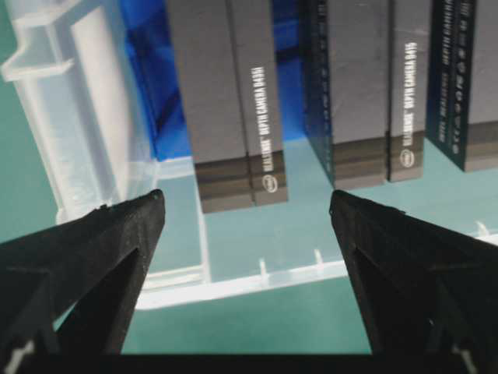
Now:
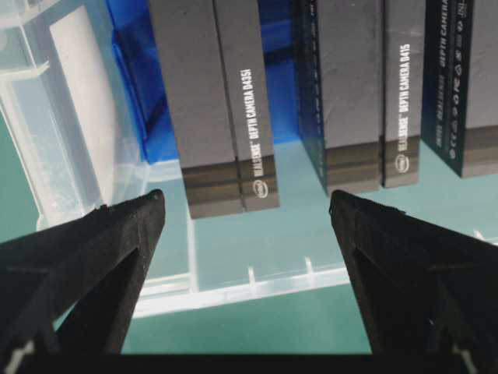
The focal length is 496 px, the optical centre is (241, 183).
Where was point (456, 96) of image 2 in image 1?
[459, 92]
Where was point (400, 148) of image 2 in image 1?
[405, 143]
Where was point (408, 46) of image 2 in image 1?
[413, 44]
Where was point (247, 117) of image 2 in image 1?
[258, 113]
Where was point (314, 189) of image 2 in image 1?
[322, 184]
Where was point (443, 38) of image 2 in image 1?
[446, 37]
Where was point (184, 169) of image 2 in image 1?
[197, 164]
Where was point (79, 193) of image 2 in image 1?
[99, 187]
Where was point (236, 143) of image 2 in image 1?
[247, 139]
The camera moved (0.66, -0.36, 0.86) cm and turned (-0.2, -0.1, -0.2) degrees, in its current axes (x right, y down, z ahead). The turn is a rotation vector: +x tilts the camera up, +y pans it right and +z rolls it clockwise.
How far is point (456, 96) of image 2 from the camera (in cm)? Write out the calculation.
Match in image 1: (459, 92)
Lens distortion: small
Corrected for the turn = (459, 92) rotated by (0.2, 0.1, 0.2) degrees = (460, 91)
Parallax in y = 91 - 96 = -5 px, too small to triangulate
Depth by eye ≈ 26.4 cm
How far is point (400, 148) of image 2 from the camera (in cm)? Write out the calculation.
Match in image 1: (405, 143)
Lens distortion: small
Corrected for the turn = (405, 143) rotated by (0.2, 0.1, 0.2) degrees = (406, 142)
Parallax in x = 406 - 400 = 6 px, too small to triangulate
Depth by eye ≈ 27.0 cm
